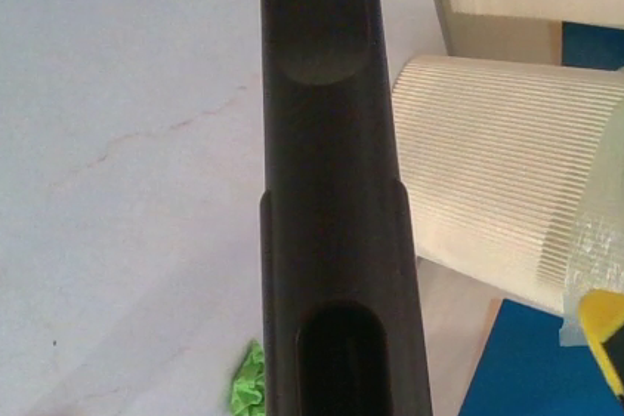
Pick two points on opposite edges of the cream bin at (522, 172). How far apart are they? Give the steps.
Real size ≈ 23.3 cm
Edges: (556, 314), (565, 68)
Size in pixels = √((565 - 556)² + (314 - 68)²) = 246 px
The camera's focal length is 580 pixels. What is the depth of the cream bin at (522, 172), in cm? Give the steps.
Depth = focal length · real size / size in pixels = 580 · 23.3 / 246 = 54.9 cm
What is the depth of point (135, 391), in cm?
39.6
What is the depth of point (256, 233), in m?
0.467
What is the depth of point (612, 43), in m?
0.637
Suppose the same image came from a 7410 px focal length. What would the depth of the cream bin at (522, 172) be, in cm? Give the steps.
Depth = focal length · real size / size in pixels = 7410 · 23.3 / 246 = 701.8 cm
